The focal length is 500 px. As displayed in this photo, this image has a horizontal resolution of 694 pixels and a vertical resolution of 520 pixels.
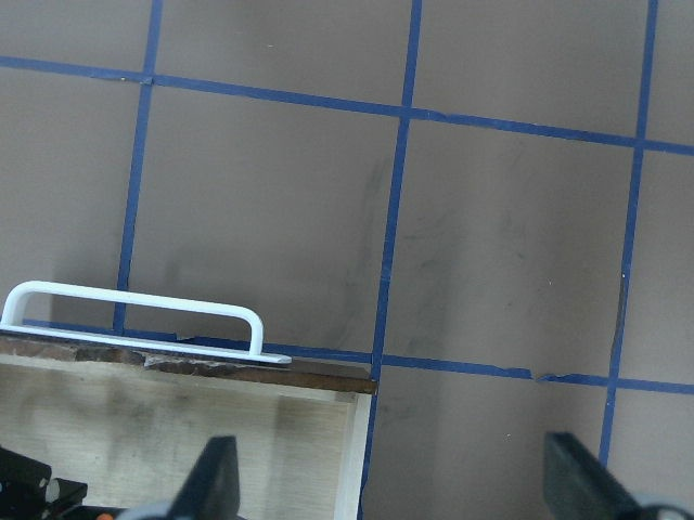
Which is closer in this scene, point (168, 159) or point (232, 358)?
point (232, 358)

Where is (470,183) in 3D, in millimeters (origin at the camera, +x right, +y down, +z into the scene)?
(114, -71, 488)

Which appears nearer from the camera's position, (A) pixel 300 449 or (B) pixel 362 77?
(A) pixel 300 449

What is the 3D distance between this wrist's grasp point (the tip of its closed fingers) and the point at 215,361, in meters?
0.177

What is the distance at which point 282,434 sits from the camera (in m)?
0.367

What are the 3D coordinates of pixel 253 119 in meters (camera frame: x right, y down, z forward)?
(-0.094, -0.130, 0.473)

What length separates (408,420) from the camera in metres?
0.488

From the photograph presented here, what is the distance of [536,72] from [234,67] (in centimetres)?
29.1

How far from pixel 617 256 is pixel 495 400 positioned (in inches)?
7.43

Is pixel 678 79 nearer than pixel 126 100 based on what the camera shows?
No

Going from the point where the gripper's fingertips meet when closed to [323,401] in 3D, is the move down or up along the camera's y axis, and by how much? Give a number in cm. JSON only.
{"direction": "down", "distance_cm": 4.8}

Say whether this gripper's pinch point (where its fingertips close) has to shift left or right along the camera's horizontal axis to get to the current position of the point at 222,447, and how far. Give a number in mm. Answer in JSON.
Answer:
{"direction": "left", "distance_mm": 46}

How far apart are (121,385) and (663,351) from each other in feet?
1.642

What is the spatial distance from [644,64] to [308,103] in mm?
337

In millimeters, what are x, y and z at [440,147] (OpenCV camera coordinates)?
(85, -106, 485)

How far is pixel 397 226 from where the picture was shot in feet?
1.588

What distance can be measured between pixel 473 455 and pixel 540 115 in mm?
341

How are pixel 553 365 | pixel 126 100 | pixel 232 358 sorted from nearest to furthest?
pixel 232 358 < pixel 126 100 < pixel 553 365

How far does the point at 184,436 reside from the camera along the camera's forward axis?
1.184ft

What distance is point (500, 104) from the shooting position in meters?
0.489

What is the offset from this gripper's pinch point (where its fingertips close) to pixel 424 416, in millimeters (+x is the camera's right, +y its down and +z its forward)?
(59, 96, 329)

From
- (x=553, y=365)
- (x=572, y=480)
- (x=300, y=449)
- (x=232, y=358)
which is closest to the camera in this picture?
(x=572, y=480)

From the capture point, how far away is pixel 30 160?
46.0 centimetres

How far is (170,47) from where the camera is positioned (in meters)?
0.467

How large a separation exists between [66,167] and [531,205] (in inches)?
17.43

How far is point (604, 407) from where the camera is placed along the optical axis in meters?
0.501

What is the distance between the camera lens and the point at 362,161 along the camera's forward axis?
481mm
